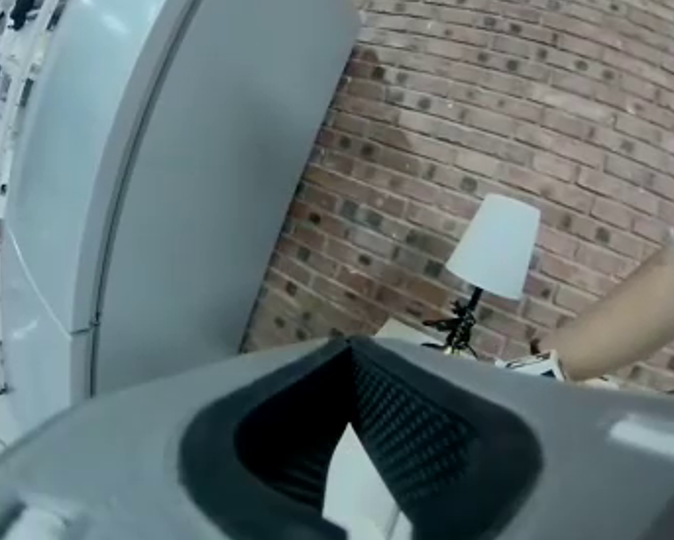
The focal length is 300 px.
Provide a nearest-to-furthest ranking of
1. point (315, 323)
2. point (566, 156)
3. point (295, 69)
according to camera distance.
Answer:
point (295, 69), point (566, 156), point (315, 323)

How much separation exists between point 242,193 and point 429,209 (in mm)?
467

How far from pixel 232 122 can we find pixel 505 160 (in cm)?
64.5

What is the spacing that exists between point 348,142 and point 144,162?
1.893 feet

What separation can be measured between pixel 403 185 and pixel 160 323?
662 millimetres

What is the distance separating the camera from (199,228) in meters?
0.545

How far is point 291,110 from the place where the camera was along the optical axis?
0.604 m

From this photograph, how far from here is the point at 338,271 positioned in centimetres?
86.7

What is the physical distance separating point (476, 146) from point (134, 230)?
0.767 meters

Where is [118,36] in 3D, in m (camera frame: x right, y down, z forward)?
(-0.319, -0.306, 0.280)

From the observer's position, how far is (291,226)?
2.976ft

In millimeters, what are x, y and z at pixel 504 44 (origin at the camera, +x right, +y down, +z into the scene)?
(461, -592, 580)

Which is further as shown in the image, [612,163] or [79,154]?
[612,163]

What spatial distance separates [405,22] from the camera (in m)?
0.669

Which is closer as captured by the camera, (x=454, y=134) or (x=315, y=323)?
(x=454, y=134)

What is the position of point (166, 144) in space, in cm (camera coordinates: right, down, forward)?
(-26.1, -17.7, 38.5)

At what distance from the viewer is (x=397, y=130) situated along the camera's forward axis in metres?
0.740

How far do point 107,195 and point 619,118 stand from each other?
1086 mm

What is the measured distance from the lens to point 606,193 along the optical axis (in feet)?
1.835

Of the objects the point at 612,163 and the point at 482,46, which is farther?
the point at 482,46

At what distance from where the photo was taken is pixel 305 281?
91.5 centimetres

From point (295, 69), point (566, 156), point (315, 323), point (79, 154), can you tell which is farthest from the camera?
point (315, 323)

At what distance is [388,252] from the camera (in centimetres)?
80.3
